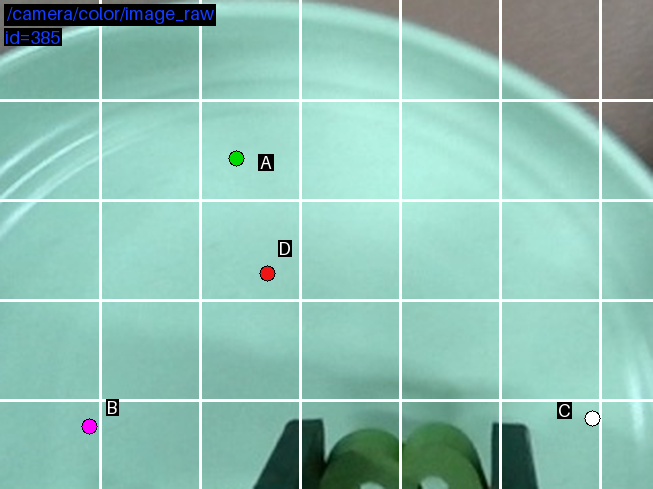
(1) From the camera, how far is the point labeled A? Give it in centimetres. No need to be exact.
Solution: roughly 17 centimetres
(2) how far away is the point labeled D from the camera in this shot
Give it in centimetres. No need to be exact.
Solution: roughly 17 centimetres
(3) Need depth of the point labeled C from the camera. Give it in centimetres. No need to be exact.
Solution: roughly 17 centimetres
